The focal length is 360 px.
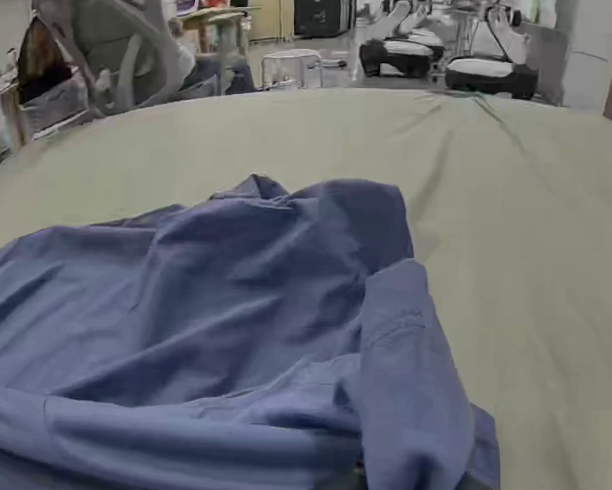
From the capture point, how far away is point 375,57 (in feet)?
10.274

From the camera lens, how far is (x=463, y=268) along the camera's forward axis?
28.3 cm

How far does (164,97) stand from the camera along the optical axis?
3.859 feet

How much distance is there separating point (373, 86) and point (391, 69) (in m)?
0.406

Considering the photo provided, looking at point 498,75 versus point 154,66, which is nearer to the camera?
point 154,66

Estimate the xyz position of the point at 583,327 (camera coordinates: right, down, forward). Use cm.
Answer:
(20.9, 6.0, 20.9)

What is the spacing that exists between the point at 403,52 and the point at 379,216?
11.125ft

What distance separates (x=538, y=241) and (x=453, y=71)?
258.7cm

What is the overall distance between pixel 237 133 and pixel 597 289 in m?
0.602

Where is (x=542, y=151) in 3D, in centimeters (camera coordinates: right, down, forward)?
(37.0, -16.6, 48.2)

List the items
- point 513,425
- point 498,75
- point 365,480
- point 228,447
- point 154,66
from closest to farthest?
point 365,480 → point 228,447 → point 513,425 → point 154,66 → point 498,75

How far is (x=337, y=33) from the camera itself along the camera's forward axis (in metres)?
6.541

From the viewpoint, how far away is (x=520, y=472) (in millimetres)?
141

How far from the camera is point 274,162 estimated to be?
50.2 cm

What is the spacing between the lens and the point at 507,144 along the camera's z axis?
0.509 metres

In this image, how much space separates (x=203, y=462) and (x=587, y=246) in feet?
1.234

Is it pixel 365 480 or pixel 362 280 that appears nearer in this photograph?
pixel 365 480

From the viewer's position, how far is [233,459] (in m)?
0.144

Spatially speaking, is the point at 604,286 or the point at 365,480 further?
the point at 604,286

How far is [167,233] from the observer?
294 mm

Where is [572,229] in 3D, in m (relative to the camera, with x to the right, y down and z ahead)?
(0.282, -0.025, 0.308)

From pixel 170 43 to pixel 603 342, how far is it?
1359 mm

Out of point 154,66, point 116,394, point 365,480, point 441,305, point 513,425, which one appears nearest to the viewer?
point 365,480
